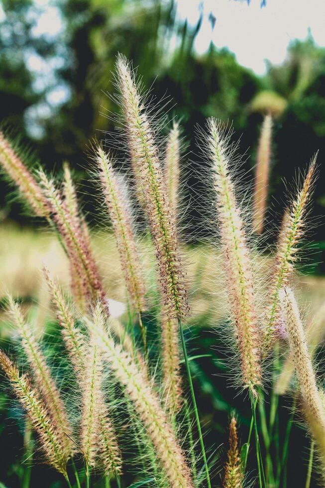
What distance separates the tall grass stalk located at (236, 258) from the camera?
36.0 cm
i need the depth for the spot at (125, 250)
40.6 cm
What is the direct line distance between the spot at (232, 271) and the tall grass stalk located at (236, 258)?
0.9 cm
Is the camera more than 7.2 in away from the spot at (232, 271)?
yep
